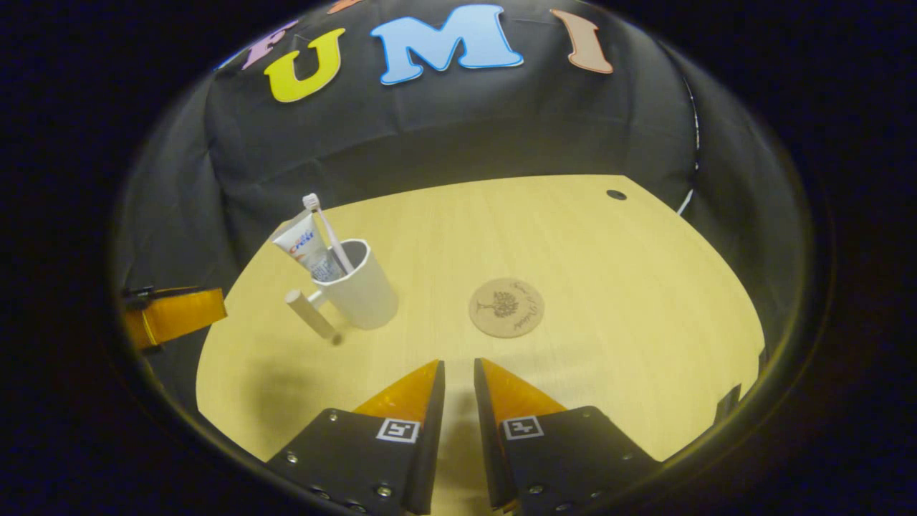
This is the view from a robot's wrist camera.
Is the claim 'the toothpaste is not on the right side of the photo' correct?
yes
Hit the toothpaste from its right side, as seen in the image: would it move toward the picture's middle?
no
